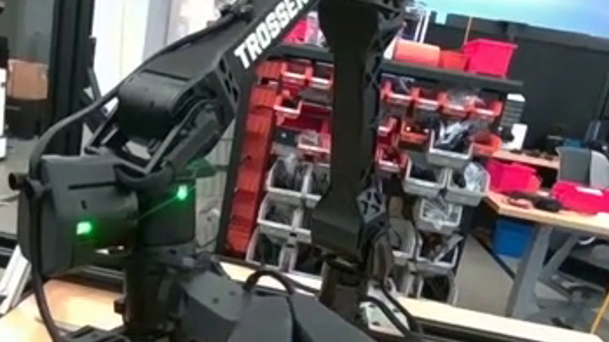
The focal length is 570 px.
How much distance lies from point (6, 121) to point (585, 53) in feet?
12.92

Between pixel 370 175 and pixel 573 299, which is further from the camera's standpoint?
pixel 573 299

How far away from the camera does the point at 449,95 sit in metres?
2.17

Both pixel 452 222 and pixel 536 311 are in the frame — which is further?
pixel 536 311

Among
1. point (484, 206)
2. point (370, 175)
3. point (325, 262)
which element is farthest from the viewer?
point (484, 206)

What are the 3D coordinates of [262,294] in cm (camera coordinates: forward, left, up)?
(68.2, 5.2, -15.1)

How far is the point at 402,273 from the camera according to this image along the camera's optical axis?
2.27 metres

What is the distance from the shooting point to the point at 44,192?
1.079ft

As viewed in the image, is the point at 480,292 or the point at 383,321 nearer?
the point at 383,321

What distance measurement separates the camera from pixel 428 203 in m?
2.21

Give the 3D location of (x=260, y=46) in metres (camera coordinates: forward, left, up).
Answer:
(0.440, 0.035, 0.094)

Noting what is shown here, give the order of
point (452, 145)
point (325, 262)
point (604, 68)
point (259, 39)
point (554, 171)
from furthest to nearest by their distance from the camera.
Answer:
point (604, 68) > point (554, 171) > point (452, 145) > point (325, 262) > point (259, 39)

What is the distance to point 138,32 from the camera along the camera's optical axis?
4.61 m

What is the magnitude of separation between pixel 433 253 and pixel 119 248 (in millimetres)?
2006

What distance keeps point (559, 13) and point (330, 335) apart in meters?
5.10

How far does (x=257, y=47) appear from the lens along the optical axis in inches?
17.18

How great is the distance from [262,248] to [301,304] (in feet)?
7.59

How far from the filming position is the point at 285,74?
2.25 m

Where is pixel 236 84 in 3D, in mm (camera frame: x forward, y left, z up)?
(420, 51, 63)

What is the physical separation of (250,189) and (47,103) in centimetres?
177.8

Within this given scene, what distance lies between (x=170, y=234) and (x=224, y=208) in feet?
6.87

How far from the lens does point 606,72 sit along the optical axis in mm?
4039

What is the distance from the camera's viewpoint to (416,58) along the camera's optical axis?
2.22m
